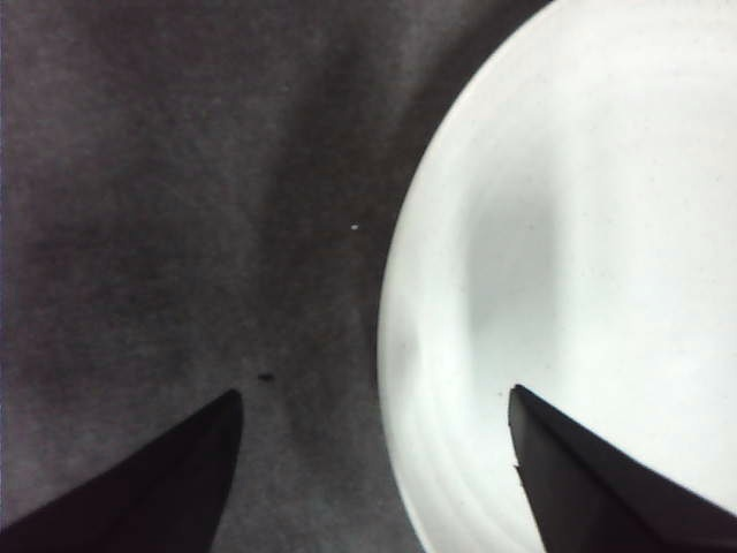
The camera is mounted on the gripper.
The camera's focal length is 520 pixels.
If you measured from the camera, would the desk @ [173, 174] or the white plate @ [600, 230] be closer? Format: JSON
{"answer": "desk"}
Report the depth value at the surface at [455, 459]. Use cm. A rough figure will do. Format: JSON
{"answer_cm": 15}
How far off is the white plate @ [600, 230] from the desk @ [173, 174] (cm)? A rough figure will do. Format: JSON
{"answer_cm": 12}
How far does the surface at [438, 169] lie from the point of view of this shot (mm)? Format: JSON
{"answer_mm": 127}
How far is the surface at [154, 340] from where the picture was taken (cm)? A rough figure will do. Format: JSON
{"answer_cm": 14}
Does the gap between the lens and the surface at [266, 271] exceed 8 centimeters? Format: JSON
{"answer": true}
